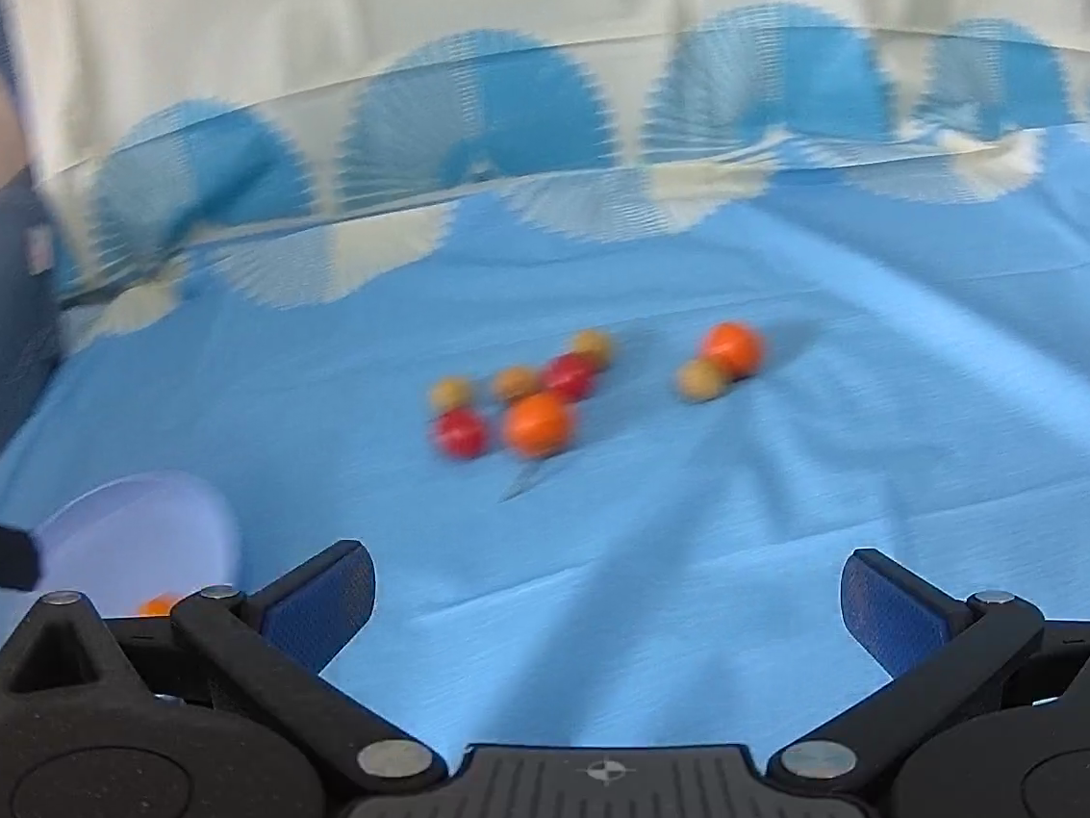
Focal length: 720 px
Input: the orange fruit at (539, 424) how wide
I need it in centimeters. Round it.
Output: 4 cm
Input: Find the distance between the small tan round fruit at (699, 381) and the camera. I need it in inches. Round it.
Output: Looks like 17 in.
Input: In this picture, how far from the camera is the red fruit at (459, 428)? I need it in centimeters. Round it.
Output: The red fruit at (459, 428) sits about 42 cm away.
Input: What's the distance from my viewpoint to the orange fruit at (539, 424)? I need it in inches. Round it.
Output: Depth: 16 in.
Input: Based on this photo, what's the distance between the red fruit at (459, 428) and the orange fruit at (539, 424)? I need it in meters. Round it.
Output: It comes to 0.05 m.
